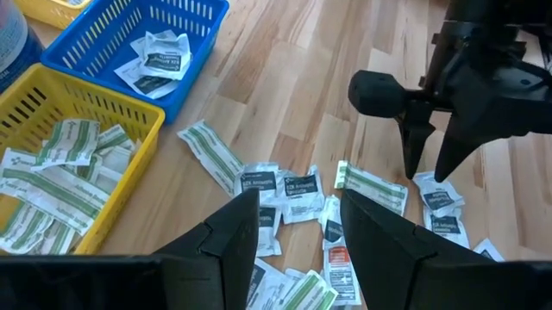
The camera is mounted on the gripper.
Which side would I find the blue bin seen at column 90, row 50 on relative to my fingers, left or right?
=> Should be left.
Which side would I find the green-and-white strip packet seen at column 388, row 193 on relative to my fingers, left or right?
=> Should be right.
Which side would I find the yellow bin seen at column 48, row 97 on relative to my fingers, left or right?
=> Should be left.
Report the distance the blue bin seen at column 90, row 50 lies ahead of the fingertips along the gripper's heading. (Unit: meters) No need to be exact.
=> 0.19 meters more.
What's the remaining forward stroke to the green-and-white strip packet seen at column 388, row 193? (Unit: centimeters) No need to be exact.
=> About 18 centimeters, forward only.
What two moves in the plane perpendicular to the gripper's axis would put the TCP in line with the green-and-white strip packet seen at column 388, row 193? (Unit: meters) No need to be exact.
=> You'd move 0.11 meters right and 0.09 meters down.
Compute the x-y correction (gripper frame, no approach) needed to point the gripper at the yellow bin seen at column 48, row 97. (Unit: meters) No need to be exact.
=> It's 0.21 meters left and 0.02 meters up.
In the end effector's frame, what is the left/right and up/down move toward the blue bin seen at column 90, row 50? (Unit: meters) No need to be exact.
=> Move 0.19 meters left and 0.06 meters up.
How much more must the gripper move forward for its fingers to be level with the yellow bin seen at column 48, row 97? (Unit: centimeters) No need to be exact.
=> 15 centimeters in the pointing direction.
